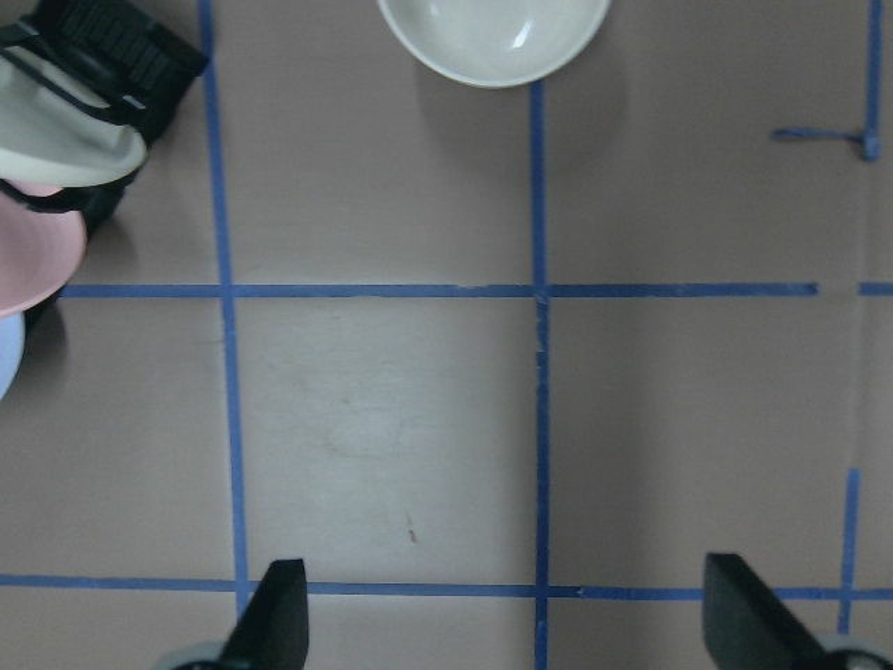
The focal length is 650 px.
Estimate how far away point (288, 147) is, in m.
0.476
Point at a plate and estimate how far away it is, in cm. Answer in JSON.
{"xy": [482, 42], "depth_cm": 45.4}
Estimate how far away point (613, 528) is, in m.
0.505
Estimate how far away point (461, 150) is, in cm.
47.4
